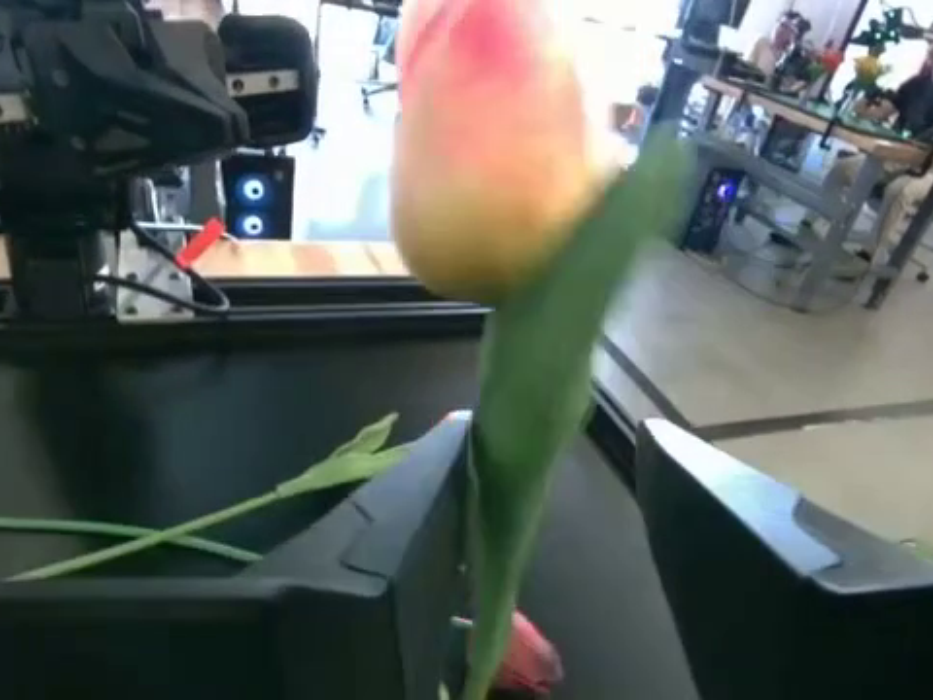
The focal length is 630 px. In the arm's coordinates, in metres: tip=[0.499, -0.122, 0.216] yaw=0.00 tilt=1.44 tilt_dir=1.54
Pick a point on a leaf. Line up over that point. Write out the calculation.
Leaf: at (543, 329)
Where the gripper would land: (568, 450)
Offset right in the picture ~ -0.009 m
Offset up in the picture ~ 0.001 m
Picture right, in the arm's axes = (cos(yaw), sin(yaw)) = (cos(0.00), sin(0.00)) = (1.000, 0.000)
Picture up, in the arm's axes = (-sin(yaw), cos(yaw)) = (0.000, 1.000)
Move = offset right * picture right + offset up * picture up = -0.009 * (1.000, 0.000) + 0.001 * (0.000, 1.000) = (-0.009, 0.001) m
Target = tip + move = (0.499, -0.122) + (-0.009, 0.001) = (0.490, -0.121) m
Distance to move = sqrt((-0.009)**2 + 0.001**2) = 0.009 m
Lined up before the move (within 0.02 m)? 0.009 < 0.02, so yes
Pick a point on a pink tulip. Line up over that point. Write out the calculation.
Pink tulip: at (496, 174)
Where the gripper would land: (568, 450)
Offset right in the picture ~ -0.021 m
Offset up in the picture ~ 0.005 m
Picture right, in the arm's axes = (cos(yaw), sin(yaw)) = (cos(0.00), sin(0.00)) = (1.000, 0.000)
Picture up, in the arm's axes = (-sin(yaw), cos(yaw)) = (0.000, 1.000)
Move = offset right * picture right + offset up * picture up = -0.021 * (1.000, 0.000) + 0.005 * (0.000, 1.000) = (-0.021, 0.005) m
Target = tip + move = (0.499, -0.122) + (-0.021, 0.005) = (0.478, -0.117) m
Distance to move = sqrt((-0.021)**2 + 0.005**2) = 0.022 m
Lined up before the move (within 0.02 m)? 0.022 >= 0.02, so no
